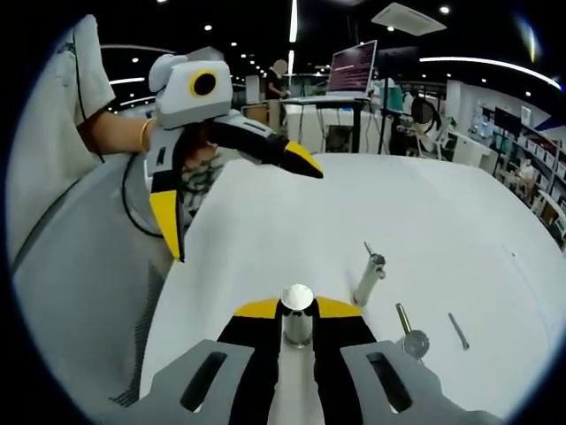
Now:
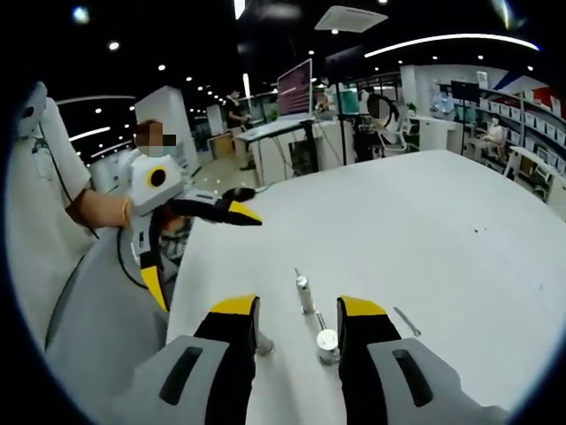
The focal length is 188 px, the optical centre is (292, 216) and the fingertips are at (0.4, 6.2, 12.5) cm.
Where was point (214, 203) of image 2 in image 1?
[267, 136]
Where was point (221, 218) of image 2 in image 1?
[270, 158]
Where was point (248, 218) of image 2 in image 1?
[306, 164]
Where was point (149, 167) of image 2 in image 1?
[195, 69]
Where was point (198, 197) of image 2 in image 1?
[246, 126]
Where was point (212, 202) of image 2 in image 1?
[265, 134]
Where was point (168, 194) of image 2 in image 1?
[209, 111]
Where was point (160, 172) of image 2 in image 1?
[209, 77]
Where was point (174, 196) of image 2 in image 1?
[215, 116]
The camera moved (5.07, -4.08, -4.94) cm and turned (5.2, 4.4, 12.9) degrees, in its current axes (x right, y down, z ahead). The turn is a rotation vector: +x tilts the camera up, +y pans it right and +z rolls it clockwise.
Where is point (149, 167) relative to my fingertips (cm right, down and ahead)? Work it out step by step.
Same point in image 1: (195, 69)
Lens distortion: too large to triangulate
Depth ≈ 17.4 cm
Right of the camera ≈ -17.4 cm
Down from the camera ≈ -5.9 cm
From the fingertips = (right, down, depth) - fingertips = (-17.4, -5.9, 17.4) - (0.4, 6.2, 12.5) = (-17.8, -12.1, 4.9) cm
If I closed now, would that point be between the fingertips? no
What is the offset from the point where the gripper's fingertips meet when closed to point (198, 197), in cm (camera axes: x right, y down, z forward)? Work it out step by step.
Same point in image 1: (246, 126)
Lens distortion: too large to triangulate
Depth ≈ 23.4 cm
Right of the camera ≈ -12.8 cm
Down from the camera ≈ -2.5 cm
From the fingertips = (right, down, depth) - fingertips = (-12.8, -2.5, 23.4) - (0.4, 6.2, 12.5) = (-13.2, -8.7, 10.9) cm
If I closed now, would that point be between the fingertips? no
